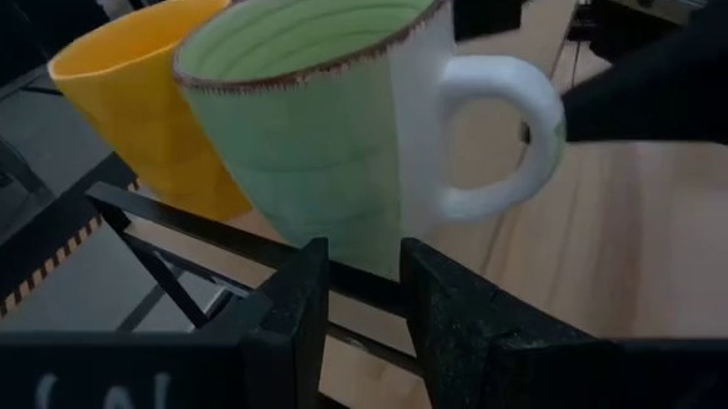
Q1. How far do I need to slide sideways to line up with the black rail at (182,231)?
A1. 2.9 in to the left

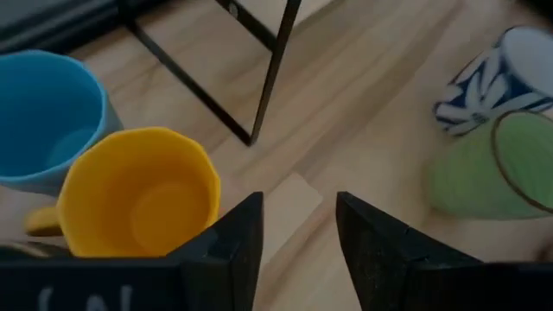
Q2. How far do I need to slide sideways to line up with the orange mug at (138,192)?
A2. 5.1 in to the left

